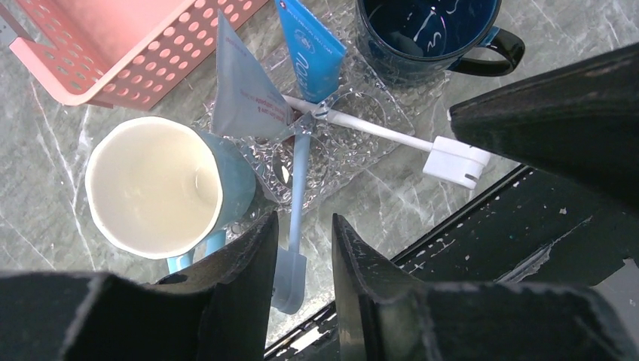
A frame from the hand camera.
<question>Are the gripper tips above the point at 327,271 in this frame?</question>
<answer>Yes</answer>
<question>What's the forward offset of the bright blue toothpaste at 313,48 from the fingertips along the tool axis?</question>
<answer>Around 69 mm</answer>
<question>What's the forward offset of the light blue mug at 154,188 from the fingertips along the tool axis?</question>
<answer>Around 57 mm</answer>
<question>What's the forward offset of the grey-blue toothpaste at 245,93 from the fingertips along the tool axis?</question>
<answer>Around 55 mm</answer>
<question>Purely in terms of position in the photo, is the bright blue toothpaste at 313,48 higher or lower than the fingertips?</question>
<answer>Higher</answer>
